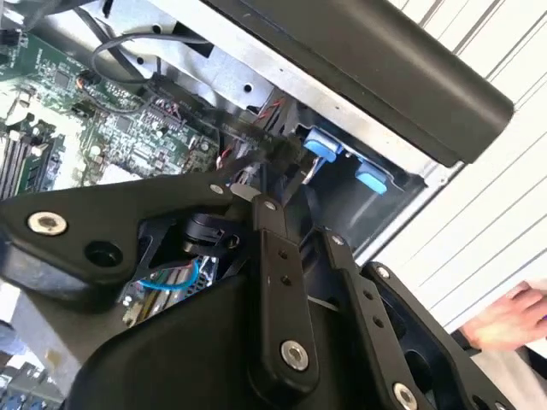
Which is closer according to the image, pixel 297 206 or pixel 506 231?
pixel 297 206

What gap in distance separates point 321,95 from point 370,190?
92mm

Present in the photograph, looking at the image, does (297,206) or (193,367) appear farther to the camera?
(297,206)

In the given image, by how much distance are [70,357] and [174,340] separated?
18 millimetres

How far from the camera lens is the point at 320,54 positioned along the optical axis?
5.21 inches

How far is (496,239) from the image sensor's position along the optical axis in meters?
0.366

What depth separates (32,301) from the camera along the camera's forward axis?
0.212ft

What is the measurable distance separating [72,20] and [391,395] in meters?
0.339

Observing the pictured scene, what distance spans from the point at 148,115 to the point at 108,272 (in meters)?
0.261

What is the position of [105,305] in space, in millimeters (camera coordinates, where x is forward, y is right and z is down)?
(69, -34, 21)

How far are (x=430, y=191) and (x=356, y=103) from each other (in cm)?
5.7

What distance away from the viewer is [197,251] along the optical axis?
108 mm

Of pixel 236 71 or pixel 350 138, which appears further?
pixel 236 71

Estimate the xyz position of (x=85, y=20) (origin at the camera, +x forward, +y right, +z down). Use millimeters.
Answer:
(267, -149, -146)

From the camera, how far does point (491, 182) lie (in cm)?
33.3

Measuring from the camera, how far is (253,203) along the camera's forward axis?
0.399ft

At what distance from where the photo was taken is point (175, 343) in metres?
0.065

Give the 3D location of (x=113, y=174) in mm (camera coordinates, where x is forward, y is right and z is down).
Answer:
(325, -153, -28)

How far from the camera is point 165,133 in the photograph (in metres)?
0.306

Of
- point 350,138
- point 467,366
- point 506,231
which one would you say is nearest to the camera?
point 467,366

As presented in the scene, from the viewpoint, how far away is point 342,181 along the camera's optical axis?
0.853 feet

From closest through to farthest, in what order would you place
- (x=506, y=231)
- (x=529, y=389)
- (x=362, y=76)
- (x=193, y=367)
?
(x=193, y=367), (x=362, y=76), (x=506, y=231), (x=529, y=389)

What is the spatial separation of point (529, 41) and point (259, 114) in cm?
23.3
